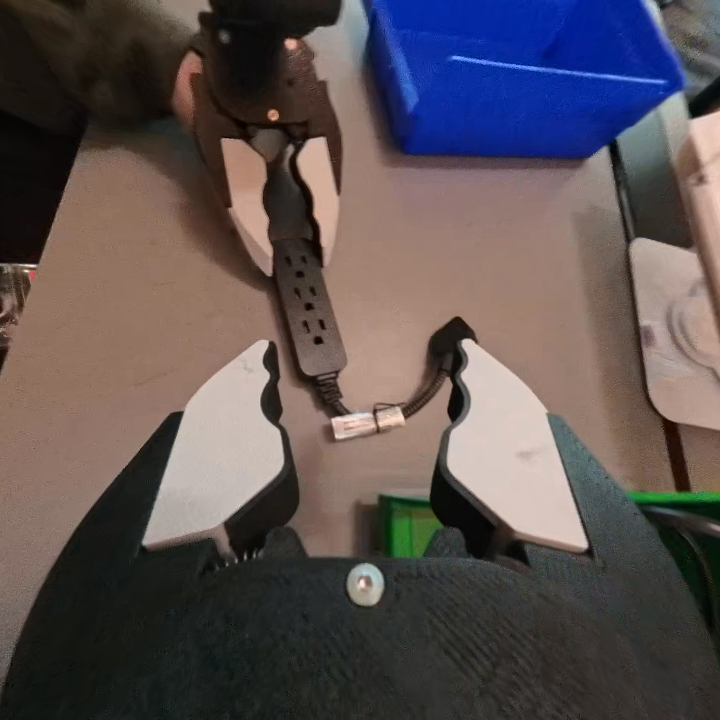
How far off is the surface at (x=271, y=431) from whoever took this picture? approximately 3.2 inches
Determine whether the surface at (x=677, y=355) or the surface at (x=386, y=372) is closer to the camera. the surface at (x=386, y=372)
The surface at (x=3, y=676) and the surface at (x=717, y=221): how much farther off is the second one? approximately 3.1 inches
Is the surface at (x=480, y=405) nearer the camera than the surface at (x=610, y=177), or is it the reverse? the surface at (x=480, y=405)
